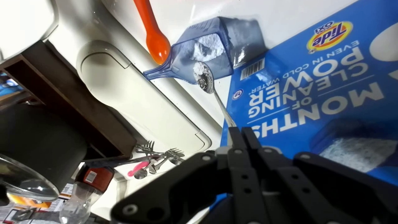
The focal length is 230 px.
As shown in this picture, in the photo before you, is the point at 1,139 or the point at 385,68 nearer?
the point at 385,68

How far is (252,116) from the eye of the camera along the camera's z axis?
0.26 meters

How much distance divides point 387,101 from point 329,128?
42mm

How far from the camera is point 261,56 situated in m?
0.34

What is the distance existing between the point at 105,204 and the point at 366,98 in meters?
0.86

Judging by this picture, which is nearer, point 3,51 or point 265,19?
point 265,19

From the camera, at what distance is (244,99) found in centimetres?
29.4

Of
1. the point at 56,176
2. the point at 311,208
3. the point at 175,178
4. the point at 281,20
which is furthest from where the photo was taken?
the point at 56,176

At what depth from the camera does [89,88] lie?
17.74 inches

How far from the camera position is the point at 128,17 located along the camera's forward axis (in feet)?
1.13

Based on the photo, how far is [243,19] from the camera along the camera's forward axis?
1.039 feet

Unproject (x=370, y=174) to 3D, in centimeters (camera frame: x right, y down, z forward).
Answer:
(10.6, 3.8, 14.3)

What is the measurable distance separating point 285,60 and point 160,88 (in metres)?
0.24

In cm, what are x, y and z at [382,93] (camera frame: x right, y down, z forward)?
(13.8, -1.5, 17.3)

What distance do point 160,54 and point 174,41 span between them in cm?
3.1

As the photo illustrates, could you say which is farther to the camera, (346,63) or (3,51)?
(3,51)

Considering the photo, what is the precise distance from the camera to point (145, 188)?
3.80 inches

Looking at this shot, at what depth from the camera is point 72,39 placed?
395 millimetres

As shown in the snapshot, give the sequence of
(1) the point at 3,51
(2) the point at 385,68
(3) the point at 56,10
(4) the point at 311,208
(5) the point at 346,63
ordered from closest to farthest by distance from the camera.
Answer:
1. (4) the point at 311,208
2. (2) the point at 385,68
3. (5) the point at 346,63
4. (3) the point at 56,10
5. (1) the point at 3,51

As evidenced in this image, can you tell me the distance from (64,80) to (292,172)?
454mm

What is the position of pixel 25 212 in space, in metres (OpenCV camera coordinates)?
(-0.742, 0.417, 0.965)

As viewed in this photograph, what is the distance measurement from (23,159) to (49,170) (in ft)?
0.15

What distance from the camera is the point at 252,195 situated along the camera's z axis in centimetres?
8.6
